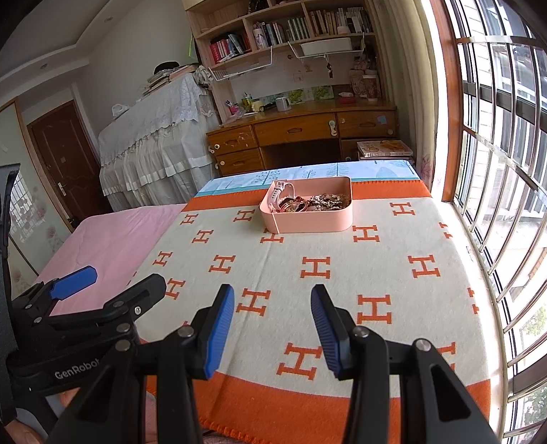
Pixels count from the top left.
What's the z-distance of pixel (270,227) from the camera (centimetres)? 42.0 cm.
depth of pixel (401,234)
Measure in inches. Maybe 13.2 in.
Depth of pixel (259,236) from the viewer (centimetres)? I'd estimate 43.0 cm.
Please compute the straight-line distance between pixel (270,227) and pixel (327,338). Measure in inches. That's roughly 13.6 in.
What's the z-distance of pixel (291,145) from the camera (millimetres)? It's roughly 1538 mm from the lens.
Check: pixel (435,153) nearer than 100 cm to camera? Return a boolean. True
